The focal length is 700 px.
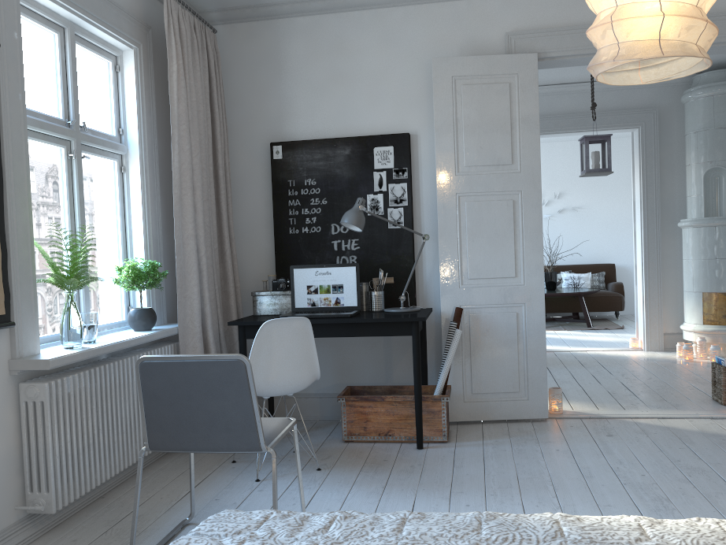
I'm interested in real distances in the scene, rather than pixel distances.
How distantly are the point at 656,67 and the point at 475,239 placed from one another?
240 cm

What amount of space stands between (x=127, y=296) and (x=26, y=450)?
1.30 metres

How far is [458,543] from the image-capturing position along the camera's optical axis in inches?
47.7

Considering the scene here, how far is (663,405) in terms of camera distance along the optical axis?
4839 millimetres

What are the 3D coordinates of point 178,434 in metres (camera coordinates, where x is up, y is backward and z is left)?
(-0.58, -2.49, 0.66)

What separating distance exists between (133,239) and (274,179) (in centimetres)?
111

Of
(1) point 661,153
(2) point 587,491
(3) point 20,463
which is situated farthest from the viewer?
(1) point 661,153

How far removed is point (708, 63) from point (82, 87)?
3010 mm

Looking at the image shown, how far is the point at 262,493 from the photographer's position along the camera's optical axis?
3.31 m

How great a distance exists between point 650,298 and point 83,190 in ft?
19.1

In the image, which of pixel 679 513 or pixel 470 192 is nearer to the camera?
pixel 679 513

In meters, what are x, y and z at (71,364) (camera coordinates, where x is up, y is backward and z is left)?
(-0.43, -3.25, 1.37)

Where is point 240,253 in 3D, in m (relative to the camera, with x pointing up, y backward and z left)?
(0.13, -4.86, 0.86)

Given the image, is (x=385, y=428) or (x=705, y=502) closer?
(x=705, y=502)

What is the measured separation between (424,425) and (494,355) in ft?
2.36

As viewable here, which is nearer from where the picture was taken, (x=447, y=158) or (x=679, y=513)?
(x=679, y=513)

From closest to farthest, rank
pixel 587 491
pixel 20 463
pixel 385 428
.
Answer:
pixel 20 463, pixel 587 491, pixel 385 428

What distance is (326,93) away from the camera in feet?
15.5

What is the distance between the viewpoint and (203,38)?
14.6 feet

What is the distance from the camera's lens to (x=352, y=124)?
15.5ft

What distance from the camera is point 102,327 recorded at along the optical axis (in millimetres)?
3725

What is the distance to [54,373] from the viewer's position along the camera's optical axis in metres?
3.05

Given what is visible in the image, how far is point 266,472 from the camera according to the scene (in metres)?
3.65
